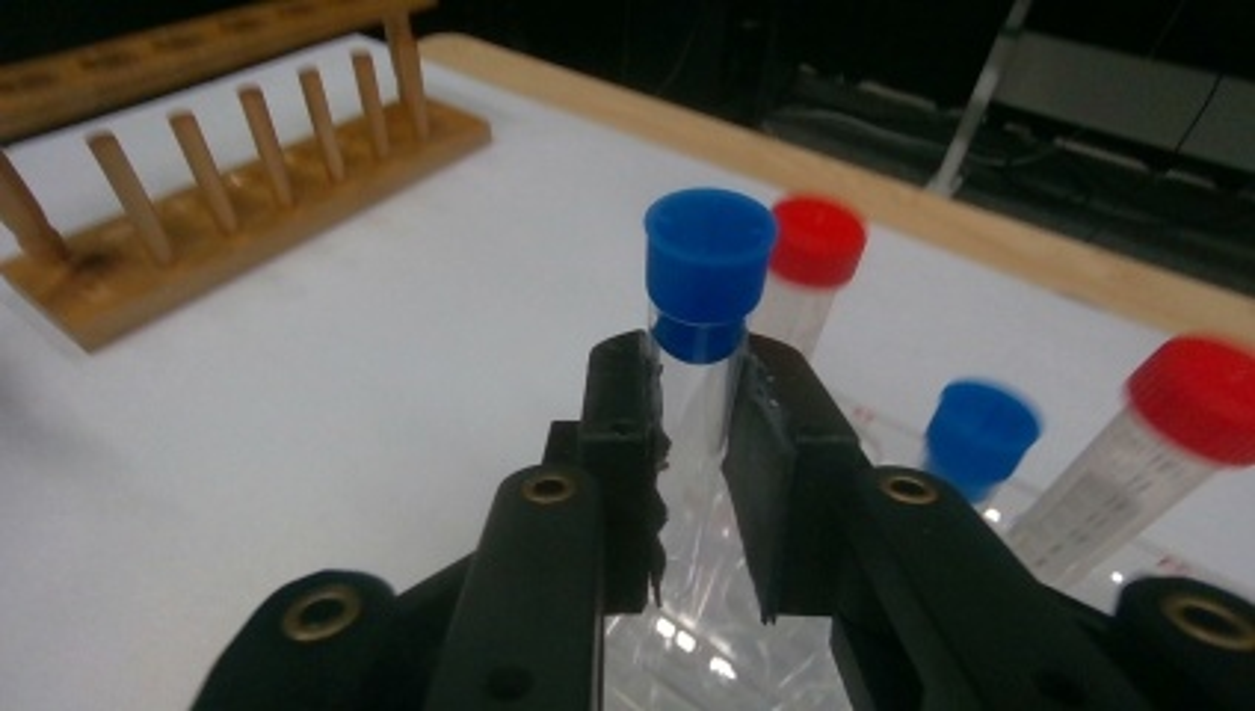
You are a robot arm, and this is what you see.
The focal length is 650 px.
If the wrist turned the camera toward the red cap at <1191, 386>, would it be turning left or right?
Right.
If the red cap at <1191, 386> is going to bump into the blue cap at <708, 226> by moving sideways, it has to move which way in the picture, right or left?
Left.
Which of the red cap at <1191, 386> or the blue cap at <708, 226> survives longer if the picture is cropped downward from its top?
The red cap.
